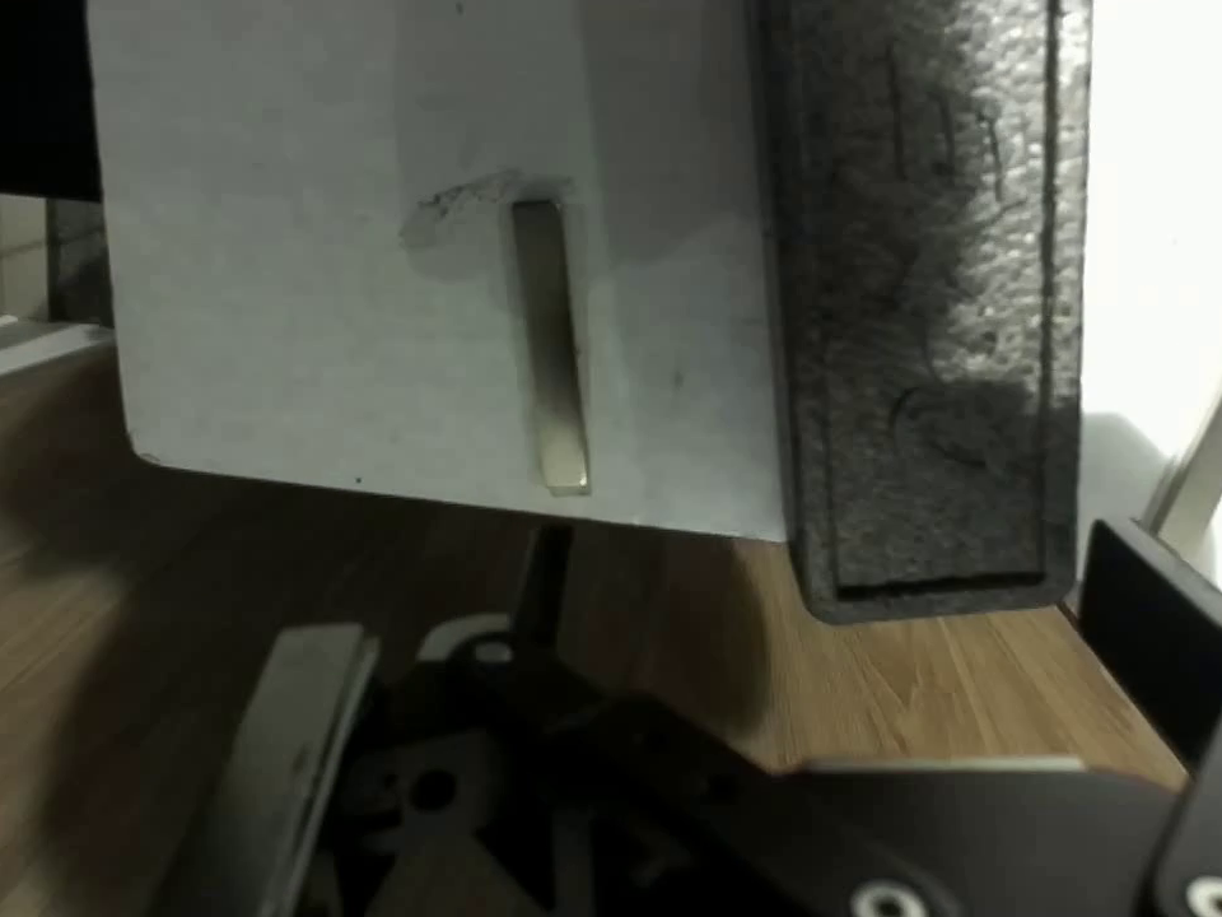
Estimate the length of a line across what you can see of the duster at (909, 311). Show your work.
Real span ≈ 5.1 cm
Opposite edges: (777, 311), (1082, 311)
Span in the image = 1082 - 777 = 305 px
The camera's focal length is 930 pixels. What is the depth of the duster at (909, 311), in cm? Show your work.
Depth = focal length * real span / span in the image = 930 * 5.1 / 305 = 15.6 cm
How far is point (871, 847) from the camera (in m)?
0.07
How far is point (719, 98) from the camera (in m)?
0.18
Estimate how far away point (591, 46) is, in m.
0.18
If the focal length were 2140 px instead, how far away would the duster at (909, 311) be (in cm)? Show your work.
Depth = focal length * real span / span in the image = 2140 * 5.1 / 305 = 35.8 cm
